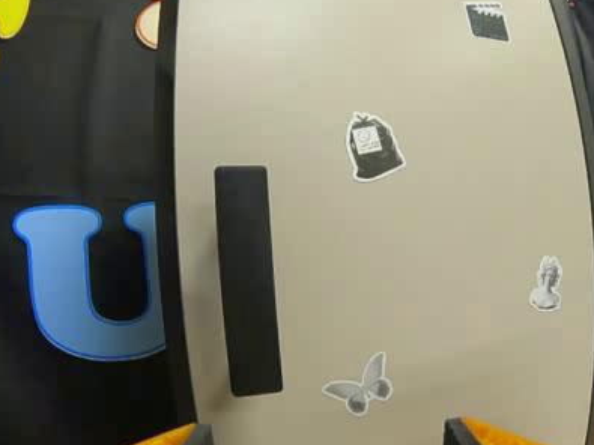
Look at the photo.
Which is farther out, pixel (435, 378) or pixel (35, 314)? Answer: Pixel (35, 314).
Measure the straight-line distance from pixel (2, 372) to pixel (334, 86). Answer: 77.5 centimetres.
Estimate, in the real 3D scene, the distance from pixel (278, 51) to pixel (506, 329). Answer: 28.8 centimetres.
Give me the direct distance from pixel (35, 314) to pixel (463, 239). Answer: 70.3 centimetres.
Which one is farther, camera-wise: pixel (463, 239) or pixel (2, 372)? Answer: Pixel (2, 372).
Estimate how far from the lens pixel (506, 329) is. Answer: 33.8 centimetres.
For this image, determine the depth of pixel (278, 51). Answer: 31.2 centimetres.
